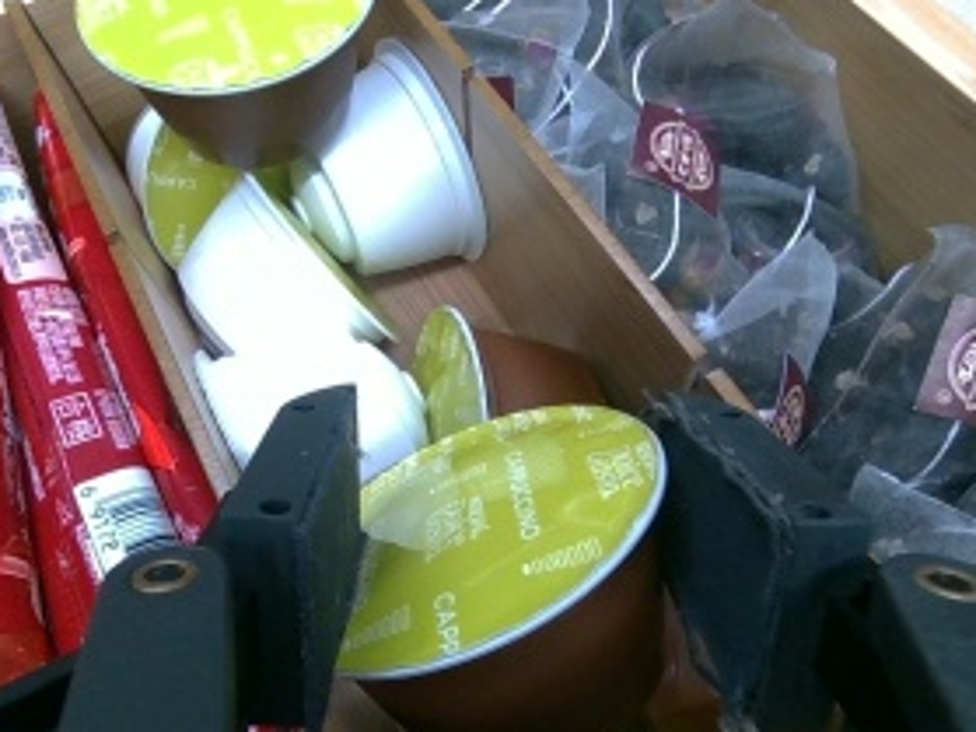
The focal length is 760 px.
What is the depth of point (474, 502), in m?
0.091
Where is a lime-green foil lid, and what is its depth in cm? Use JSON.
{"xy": [194, 43], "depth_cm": 12.6}
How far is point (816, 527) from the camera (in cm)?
6.7
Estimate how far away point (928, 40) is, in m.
0.132
